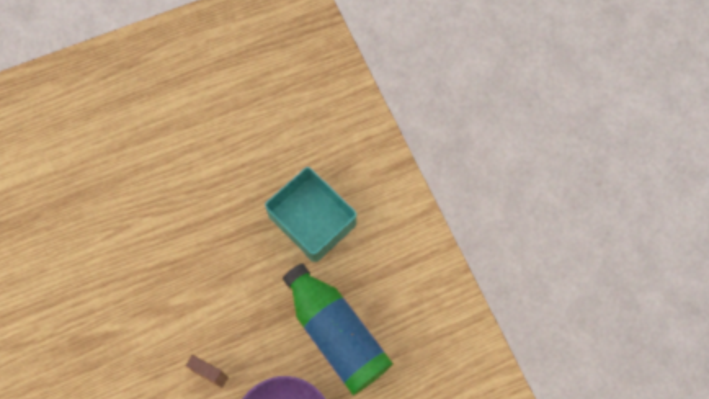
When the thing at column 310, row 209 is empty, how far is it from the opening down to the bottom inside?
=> ~3 cm
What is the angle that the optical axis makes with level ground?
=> ~70 deg
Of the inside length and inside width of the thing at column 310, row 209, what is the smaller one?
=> ~7 cm
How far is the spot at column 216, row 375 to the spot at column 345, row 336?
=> ~14 cm
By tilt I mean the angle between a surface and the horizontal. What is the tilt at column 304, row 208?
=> ~0 deg
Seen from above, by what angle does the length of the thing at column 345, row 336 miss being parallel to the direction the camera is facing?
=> ~36 deg
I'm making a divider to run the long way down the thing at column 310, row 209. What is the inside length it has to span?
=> ~8 cm
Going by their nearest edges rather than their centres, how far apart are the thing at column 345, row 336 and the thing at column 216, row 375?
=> ~10 cm
